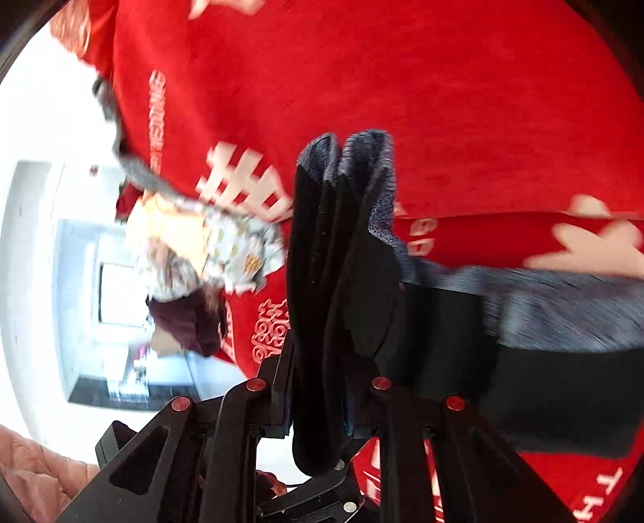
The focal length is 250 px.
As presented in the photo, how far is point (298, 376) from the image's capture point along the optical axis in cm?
9.1

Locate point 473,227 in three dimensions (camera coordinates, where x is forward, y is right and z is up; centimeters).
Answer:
(26.3, 19.6, 5.8)

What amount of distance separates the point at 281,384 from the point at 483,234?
0.288 m

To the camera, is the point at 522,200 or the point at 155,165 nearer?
the point at 522,200

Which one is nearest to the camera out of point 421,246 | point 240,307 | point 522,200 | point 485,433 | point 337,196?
point 485,433

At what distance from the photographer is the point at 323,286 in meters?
0.098

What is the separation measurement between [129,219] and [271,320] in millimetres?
556

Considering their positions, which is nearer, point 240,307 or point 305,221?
point 305,221

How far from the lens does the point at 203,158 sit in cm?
40.7

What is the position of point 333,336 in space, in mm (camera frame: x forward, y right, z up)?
(94, 6, -25)

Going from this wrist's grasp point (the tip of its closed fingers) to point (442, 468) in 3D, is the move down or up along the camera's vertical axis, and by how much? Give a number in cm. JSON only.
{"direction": "down", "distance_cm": 2.1}

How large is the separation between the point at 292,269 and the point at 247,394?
5.1cm

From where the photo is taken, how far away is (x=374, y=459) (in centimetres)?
30.2

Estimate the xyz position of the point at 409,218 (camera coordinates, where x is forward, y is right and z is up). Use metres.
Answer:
(0.348, 0.137, 0.081)

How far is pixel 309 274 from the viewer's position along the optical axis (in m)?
0.099

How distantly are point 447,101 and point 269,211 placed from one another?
1.518 feet

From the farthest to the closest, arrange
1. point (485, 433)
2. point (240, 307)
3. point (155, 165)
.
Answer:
point (240, 307), point (155, 165), point (485, 433)

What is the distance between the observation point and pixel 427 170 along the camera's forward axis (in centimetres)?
21.6

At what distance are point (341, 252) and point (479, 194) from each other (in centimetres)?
21.2

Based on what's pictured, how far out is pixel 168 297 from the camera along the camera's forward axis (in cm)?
73.5

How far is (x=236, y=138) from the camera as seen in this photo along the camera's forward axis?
333mm

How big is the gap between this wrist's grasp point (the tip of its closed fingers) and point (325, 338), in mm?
37

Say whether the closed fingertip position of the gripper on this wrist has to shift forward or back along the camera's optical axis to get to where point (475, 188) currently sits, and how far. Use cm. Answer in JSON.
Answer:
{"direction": "forward", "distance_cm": 7.5}

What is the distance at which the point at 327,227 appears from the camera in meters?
0.099

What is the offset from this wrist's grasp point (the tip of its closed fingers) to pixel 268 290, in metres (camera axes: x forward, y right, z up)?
(0.506, -0.130, -0.010)

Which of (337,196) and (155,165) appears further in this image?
(155,165)

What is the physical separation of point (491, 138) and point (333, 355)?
0.201 meters
